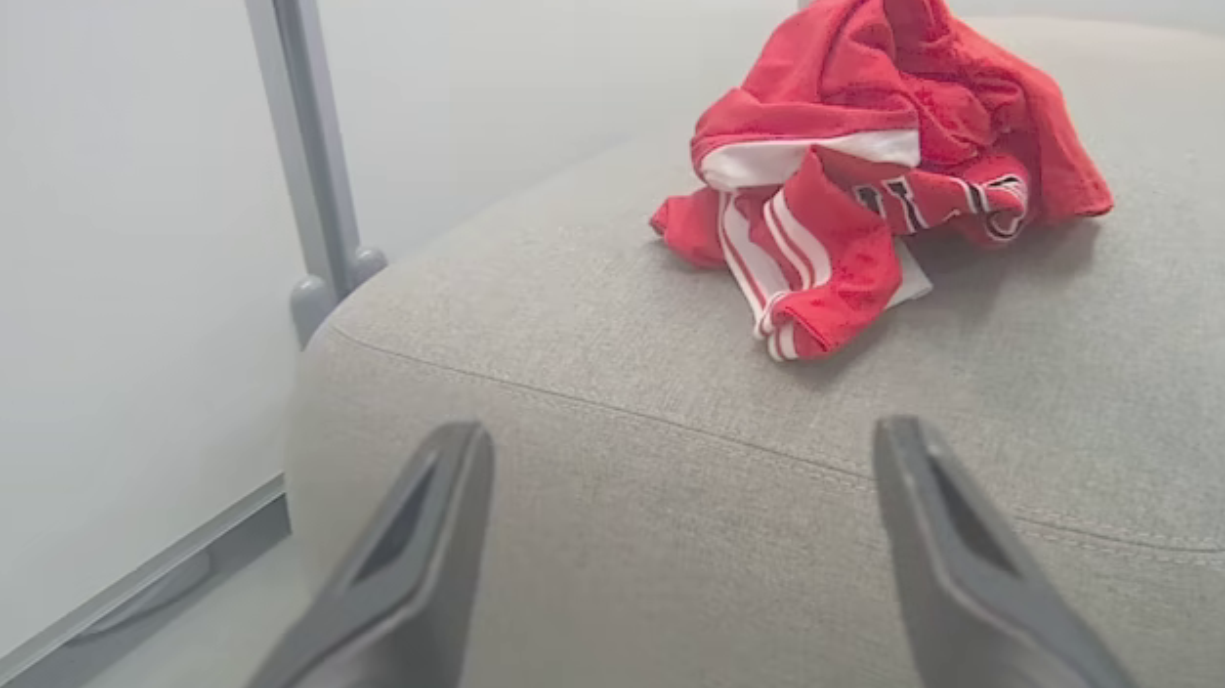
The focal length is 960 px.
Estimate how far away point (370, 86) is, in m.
0.83
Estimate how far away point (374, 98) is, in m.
0.84
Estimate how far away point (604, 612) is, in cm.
43.6
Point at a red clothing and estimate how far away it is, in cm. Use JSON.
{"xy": [886, 133], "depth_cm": 41.5}
